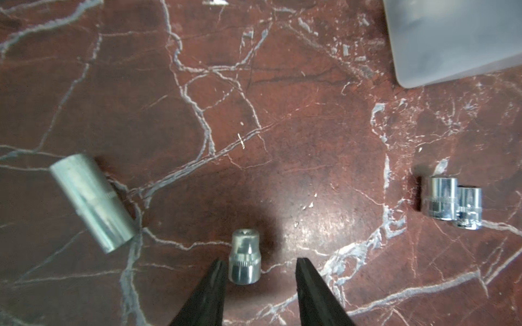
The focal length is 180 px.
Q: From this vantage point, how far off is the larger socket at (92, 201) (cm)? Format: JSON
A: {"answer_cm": 8.9}
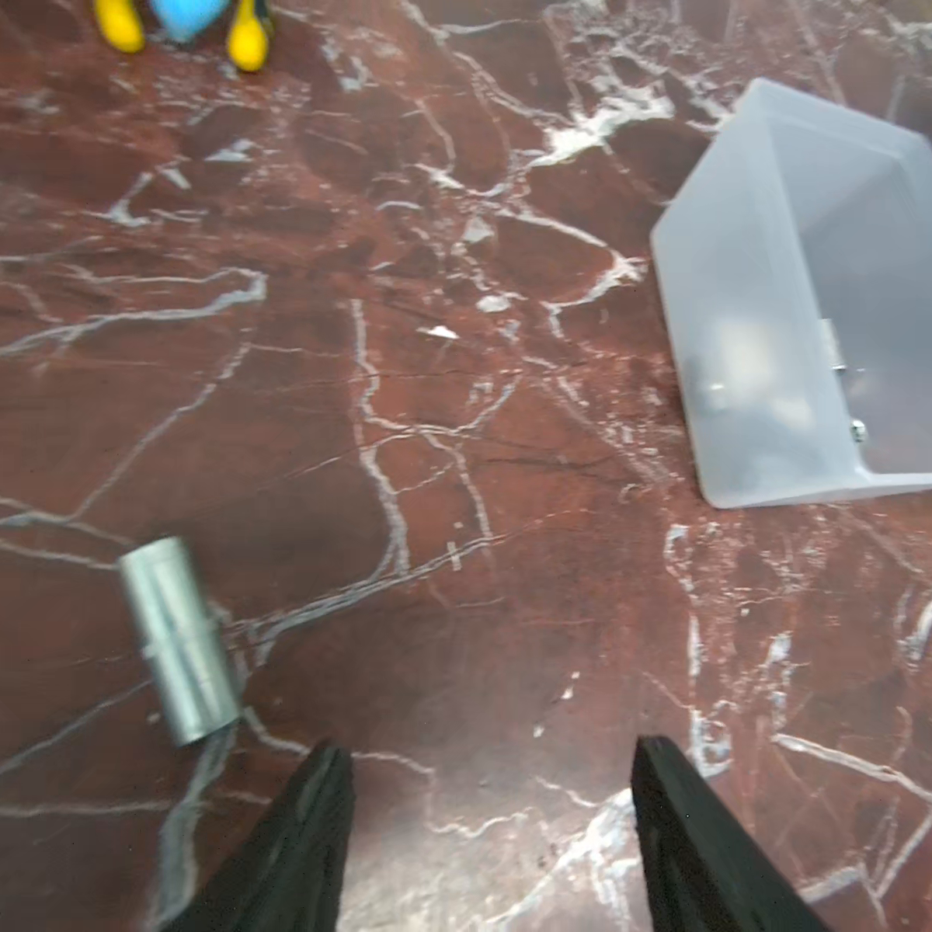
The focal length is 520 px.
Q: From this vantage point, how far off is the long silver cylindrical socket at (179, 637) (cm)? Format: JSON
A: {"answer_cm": 13.3}
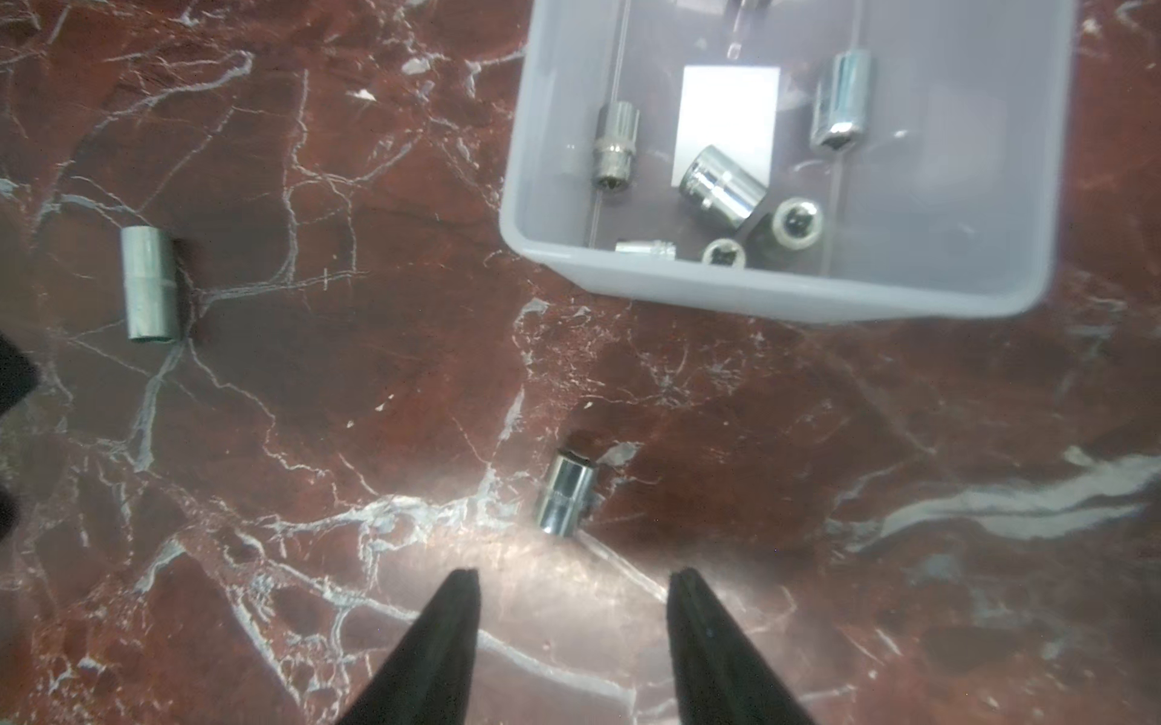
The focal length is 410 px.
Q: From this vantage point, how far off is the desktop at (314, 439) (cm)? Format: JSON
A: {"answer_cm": 17.8}
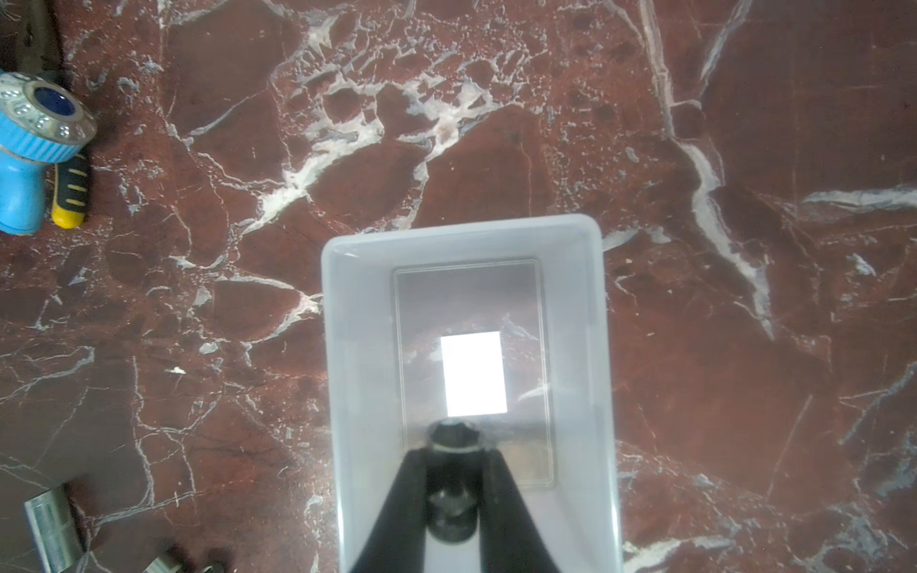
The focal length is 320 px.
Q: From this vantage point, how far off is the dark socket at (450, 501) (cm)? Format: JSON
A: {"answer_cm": 7.2}
